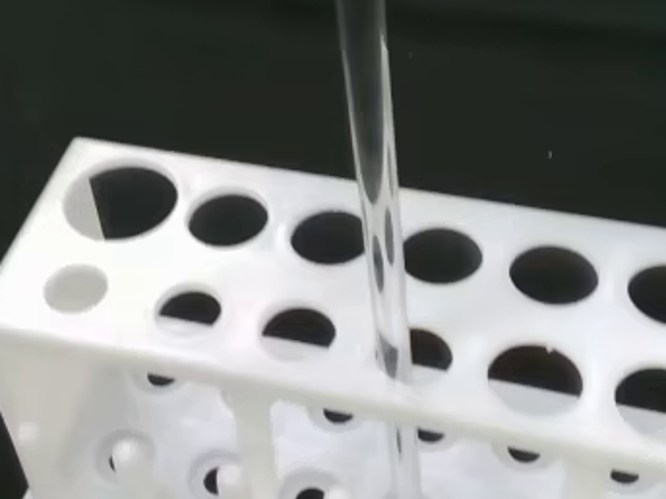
Operator: How far is it from the point at [235, 269] over to the point at [401, 161]?
(A) 24.8 cm (B) 16.3 cm
Robot: (B)
Operator: How far is it from the point at [76, 472] over to the point at [339, 399]?
(A) 24.0 cm (B) 5.6 cm (C) 2.7 cm (D) 11.5 cm
Robot: (D)
Operator: How far is it from the point at [446, 176] over to the point at [659, 451]?
(A) 19.9 cm (B) 12.7 cm
Robot: (A)
Operator: what depth is the point at [659, 451] at
(A) 26.1 cm (B) 13.0 cm
Robot: (A)
Operator: Distance of the point at [527, 180] from the lens?
(A) 163.8 cm (B) 44.2 cm (C) 85.1 cm (D) 315.3 cm
Robot: (B)
Operator: farther from camera: the point at [339, 399] or the point at [446, 176]?
(A) the point at [339, 399] (B) the point at [446, 176]
Robot: (B)
Operator: What is the distance between the camera and the point at [235, 269]?
(A) 30.1 cm (B) 54.9 cm
Robot: (A)
